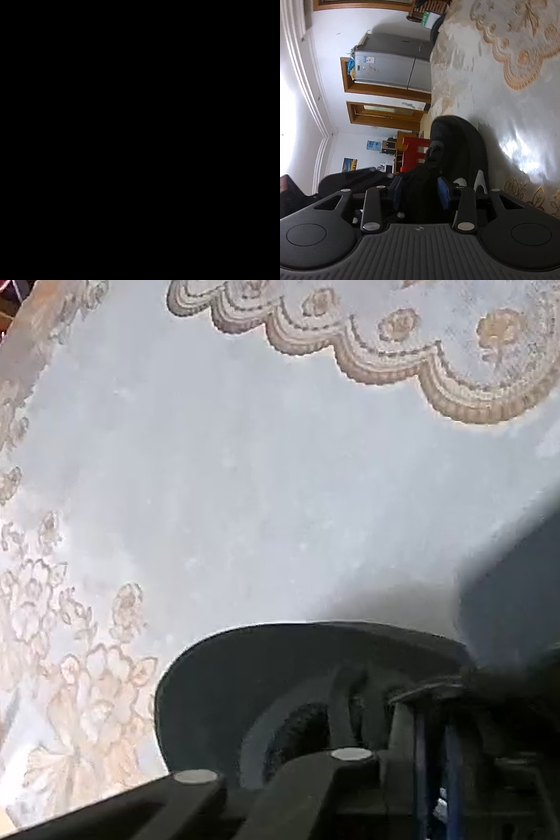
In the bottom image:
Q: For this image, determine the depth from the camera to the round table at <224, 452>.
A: 37.4cm
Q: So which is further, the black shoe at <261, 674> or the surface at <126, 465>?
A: the surface at <126, 465>
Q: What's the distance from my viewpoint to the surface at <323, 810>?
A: 9.1cm
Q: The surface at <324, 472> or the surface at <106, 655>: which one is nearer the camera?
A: the surface at <324, 472>
